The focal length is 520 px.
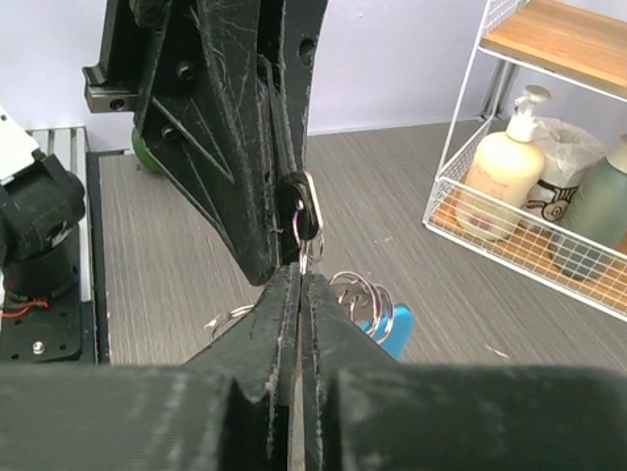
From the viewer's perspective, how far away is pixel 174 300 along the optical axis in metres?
0.536

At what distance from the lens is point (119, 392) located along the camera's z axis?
3.4 centimetres

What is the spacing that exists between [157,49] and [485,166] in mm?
483

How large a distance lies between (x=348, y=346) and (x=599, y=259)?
0.576 m

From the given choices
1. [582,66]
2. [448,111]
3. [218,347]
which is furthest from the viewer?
[448,111]

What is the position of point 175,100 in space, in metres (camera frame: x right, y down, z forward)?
(-0.052, -0.051, 0.192)

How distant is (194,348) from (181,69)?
0.363m

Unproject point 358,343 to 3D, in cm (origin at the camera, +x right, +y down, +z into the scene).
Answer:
(0.8, 1.9, 9.1)

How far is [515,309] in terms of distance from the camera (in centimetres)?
57.5

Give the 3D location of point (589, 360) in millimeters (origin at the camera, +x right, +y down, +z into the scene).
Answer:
(283, 128, 532)

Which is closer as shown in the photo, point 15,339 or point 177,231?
point 15,339

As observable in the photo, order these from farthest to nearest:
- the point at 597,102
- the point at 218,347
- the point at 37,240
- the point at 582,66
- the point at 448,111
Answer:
1. the point at 448,111
2. the point at 597,102
3. the point at 582,66
4. the point at 37,240
5. the point at 218,347

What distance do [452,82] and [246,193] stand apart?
82.2cm

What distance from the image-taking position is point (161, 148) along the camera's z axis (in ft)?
0.669

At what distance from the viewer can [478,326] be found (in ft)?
1.807

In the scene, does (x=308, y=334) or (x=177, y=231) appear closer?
(x=308, y=334)

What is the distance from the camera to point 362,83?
0.850 m

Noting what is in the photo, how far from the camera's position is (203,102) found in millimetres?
188

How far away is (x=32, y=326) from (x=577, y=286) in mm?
585

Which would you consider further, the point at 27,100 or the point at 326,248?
the point at 27,100

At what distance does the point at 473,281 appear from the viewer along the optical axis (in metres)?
0.600

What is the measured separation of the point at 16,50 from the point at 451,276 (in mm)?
618

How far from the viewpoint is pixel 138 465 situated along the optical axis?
3.1 cm
